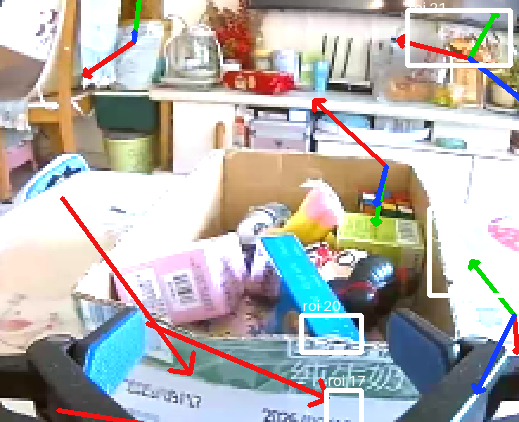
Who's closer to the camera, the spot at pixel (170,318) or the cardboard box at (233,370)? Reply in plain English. It looks like the cardboard box at (233,370) is nearer.
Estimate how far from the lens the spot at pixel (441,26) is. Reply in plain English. Roughly 1.5 meters.
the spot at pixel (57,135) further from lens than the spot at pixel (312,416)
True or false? True.
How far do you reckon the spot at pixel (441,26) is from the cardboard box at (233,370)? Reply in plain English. Looks like 1.6 meters.
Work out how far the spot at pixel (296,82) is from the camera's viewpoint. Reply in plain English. Around 1.5 meters.
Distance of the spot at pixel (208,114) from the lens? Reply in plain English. 1.5 meters from the camera.
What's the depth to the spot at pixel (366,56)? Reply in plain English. I'd estimate 1.6 meters.
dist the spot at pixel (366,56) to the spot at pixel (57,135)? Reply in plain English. Just about 1.2 meters.
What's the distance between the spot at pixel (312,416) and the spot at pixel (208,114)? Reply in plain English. That's roughly 1.4 meters.
